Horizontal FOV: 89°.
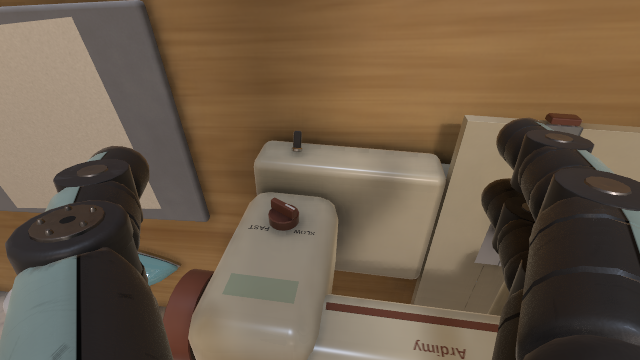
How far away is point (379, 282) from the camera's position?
577mm

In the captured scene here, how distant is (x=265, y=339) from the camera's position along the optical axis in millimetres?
242

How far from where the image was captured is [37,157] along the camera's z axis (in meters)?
0.500

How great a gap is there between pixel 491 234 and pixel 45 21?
586 millimetres

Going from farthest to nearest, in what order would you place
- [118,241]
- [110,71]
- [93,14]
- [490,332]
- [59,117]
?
[59,117] > [110,71] > [93,14] > [490,332] > [118,241]

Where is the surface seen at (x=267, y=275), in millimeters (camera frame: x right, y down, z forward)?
(-46, 83, 284)

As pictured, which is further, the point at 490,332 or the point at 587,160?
the point at 490,332

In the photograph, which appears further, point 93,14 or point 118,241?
point 93,14

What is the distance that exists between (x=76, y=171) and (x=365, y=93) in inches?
12.76

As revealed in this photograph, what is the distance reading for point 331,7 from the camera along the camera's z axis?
1.136ft

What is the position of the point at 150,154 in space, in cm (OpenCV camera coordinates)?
(-24.3, -3.7, 46.8)

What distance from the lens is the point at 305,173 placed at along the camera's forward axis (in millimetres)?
385

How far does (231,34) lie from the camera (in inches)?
14.78

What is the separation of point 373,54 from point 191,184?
318mm

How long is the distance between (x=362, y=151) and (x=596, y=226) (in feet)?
1.138

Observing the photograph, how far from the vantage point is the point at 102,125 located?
451 millimetres

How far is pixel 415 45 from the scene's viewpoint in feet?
1.167

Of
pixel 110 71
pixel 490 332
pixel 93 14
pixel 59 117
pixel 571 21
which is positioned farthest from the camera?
pixel 59 117

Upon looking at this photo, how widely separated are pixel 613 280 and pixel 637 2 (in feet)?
1.330

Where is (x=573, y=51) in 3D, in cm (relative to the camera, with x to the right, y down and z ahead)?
(26.4, -13.4, 33.8)

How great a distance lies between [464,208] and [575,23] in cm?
21.5

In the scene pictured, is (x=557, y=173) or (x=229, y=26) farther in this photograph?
(x=229, y=26)

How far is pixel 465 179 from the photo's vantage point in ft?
1.180
